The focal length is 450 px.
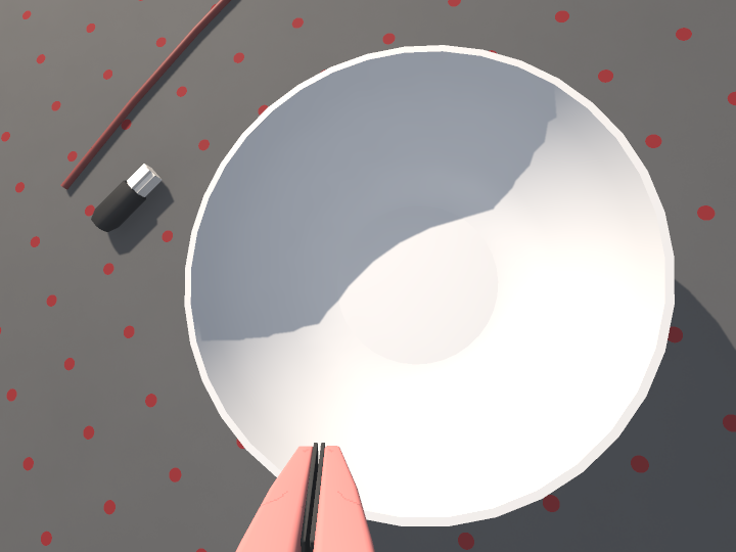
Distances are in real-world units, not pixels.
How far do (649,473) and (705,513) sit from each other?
0.081ft

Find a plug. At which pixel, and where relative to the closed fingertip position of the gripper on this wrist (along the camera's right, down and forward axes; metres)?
[125,199], offset (-0.128, -0.093, 0.144)

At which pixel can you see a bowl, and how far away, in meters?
(431, 281), 0.224 meters

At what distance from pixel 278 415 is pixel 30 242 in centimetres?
21.1

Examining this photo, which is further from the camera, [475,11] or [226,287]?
[475,11]

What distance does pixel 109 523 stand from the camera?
23.9 cm

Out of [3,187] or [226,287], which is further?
[3,187]

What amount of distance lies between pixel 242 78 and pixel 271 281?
0.442 feet

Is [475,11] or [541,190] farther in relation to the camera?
[475,11]

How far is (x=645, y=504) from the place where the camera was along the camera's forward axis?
0.192 meters

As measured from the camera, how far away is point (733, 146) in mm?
211

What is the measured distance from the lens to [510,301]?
0.214 meters

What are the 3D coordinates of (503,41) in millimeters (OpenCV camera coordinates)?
(74, -127, 243)

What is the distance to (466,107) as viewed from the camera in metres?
0.210

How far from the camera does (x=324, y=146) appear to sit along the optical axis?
8.86 inches

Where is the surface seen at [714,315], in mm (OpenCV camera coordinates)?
(154, 18, 200)

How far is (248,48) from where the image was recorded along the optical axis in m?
0.276

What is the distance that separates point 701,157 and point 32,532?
0.397m

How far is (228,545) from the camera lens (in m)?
0.224
